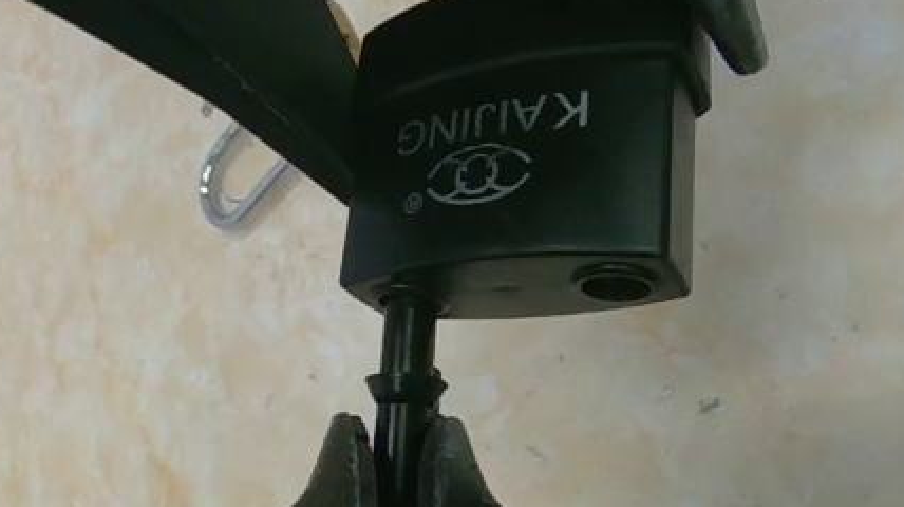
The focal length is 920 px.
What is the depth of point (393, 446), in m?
0.13
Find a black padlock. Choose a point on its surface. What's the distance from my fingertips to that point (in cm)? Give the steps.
Where the fingertips would meet: pixel (405, 444), depth ~ 14.9 cm
Black padlock: pixel (531, 94), depth ~ 13.1 cm
Forward = object depth - fingertip depth = 13.1 - 14.9 = -1.8 cm
Right of the fingertips ~ 1.8 cm
Down from the fingertips ~ -5.3 cm
Total distance = sqrt(forward**2 + right**2 + down**2) = sqrt((-1.8)**2 + 1.8**2 + (-5.3)**2) = 5.9 cm
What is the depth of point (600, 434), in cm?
29.6
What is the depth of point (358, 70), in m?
0.15
